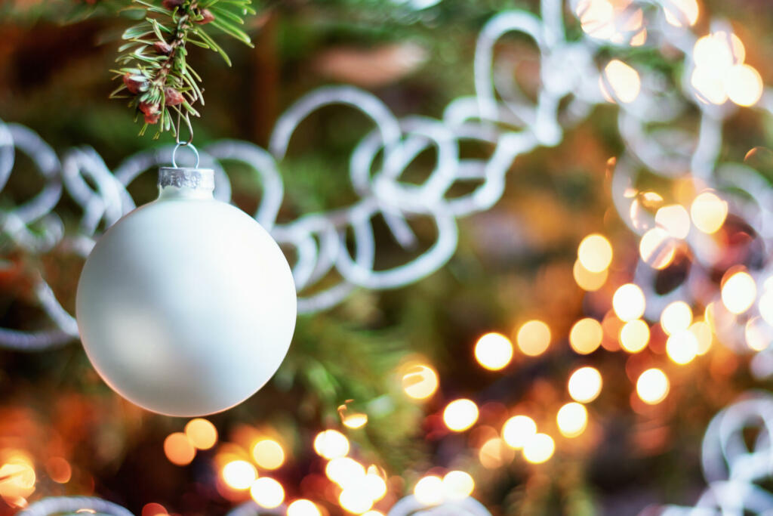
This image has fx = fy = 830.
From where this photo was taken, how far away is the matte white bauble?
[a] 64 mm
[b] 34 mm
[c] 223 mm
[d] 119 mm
c
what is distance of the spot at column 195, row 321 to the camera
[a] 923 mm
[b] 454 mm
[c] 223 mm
c
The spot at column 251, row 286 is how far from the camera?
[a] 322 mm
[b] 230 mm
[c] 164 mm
b
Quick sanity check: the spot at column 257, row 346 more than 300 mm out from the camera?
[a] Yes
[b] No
b
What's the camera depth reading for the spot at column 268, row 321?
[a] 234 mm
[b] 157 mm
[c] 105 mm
a
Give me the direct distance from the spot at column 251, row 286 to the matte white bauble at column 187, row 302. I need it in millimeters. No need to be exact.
18 mm
